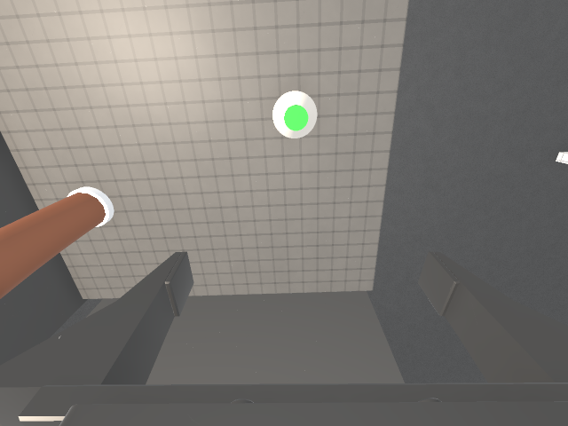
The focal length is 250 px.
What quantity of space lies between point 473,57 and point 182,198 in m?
1.481

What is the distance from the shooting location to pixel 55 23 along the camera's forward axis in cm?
42.3

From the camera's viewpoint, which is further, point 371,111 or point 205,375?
point 205,375

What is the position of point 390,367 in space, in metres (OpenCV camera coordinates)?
(0.228, 0.330, 0.535)

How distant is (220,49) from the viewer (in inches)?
17.16

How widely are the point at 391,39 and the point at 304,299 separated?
0.637 meters

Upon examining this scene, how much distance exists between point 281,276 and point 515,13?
1.564 meters

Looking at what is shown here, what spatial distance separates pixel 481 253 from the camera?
1.649 meters

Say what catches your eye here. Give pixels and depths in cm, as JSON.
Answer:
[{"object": "bottle", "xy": [295, 114], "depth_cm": 30.9}]

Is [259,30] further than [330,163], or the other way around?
[330,163]

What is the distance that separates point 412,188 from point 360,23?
4.052ft

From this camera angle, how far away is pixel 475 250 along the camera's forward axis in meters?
1.641

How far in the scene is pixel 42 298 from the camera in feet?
1.856

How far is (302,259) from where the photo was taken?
2.017 ft

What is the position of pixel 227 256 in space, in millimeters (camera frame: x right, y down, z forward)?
(-138, 105, 613)

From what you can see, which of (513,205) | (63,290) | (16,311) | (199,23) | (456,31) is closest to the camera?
(199,23)

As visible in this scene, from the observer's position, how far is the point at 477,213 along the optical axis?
153.2cm

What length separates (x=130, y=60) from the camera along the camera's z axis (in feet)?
1.458
